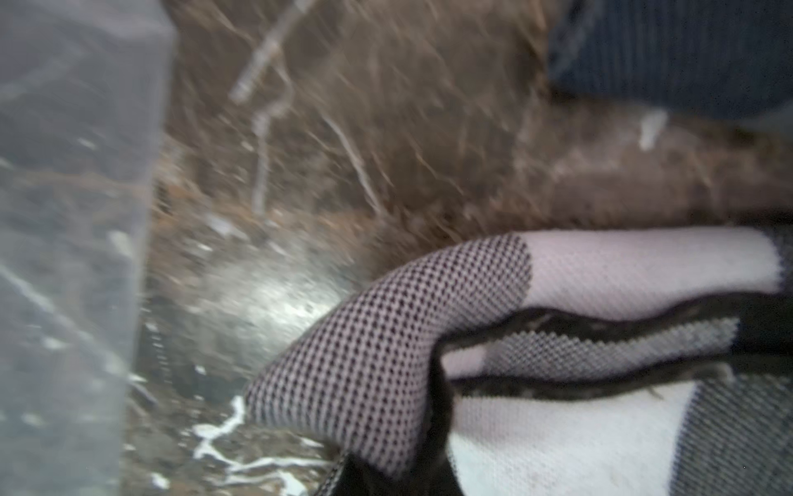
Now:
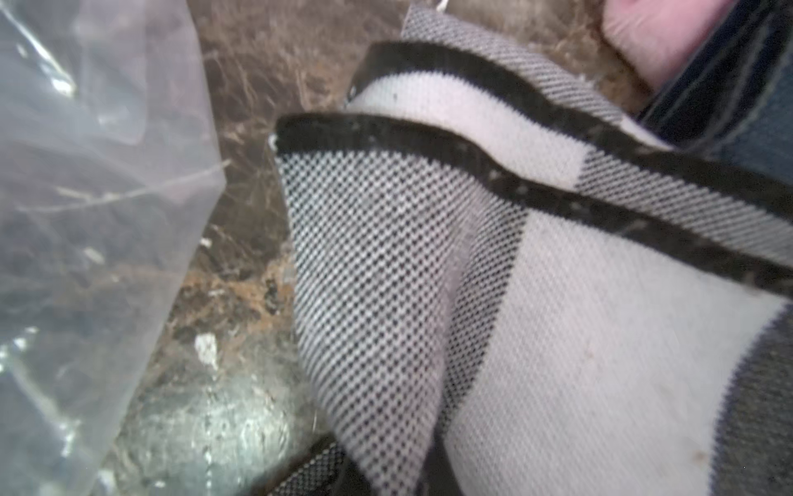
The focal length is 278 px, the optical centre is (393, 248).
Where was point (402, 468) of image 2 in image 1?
moved
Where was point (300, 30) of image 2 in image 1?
out of view
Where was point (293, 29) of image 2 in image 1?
out of view
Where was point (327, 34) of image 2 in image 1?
out of view
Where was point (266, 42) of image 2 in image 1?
out of view
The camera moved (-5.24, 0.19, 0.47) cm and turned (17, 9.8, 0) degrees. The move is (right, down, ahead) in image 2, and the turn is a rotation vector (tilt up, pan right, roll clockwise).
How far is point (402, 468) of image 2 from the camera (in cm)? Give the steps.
In image 1: it moved, so can't triangulate
Depth by eye ~ 5.5 cm
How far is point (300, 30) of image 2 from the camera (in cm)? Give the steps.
In image 1: out of view, so can't triangulate
Depth by eye ~ 8.4 cm
